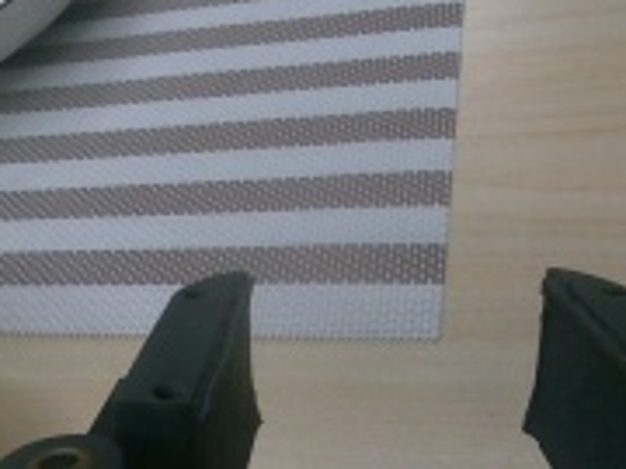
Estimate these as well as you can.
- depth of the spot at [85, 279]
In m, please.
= 0.201
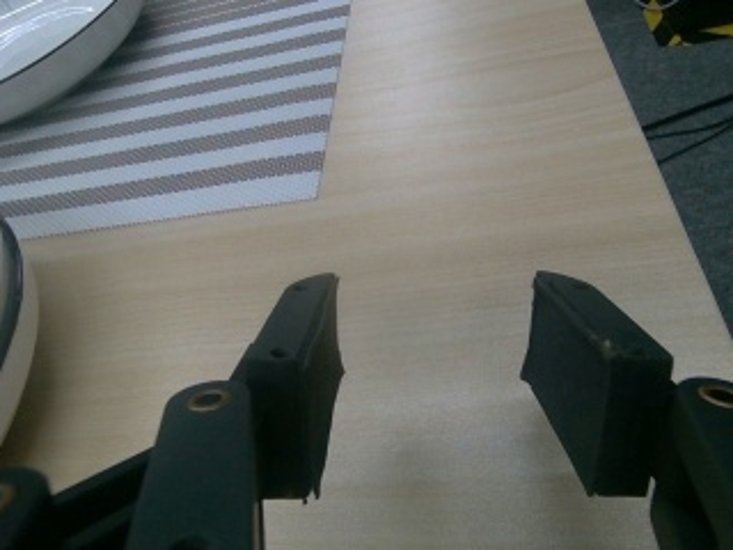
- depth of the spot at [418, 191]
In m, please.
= 0.178
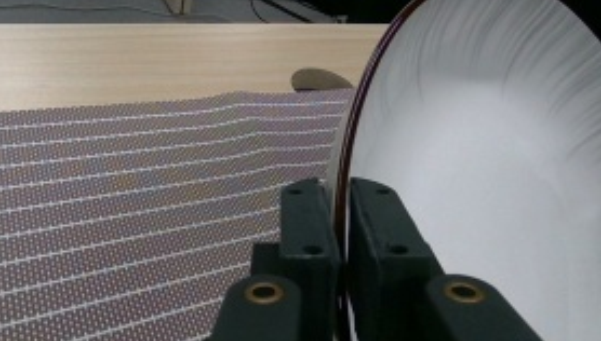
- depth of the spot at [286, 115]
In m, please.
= 0.290
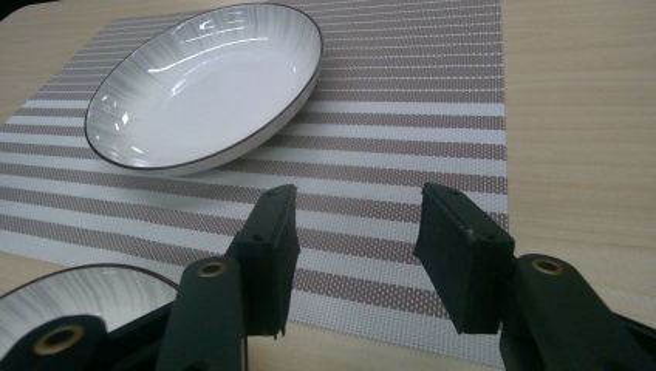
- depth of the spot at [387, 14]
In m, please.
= 0.294
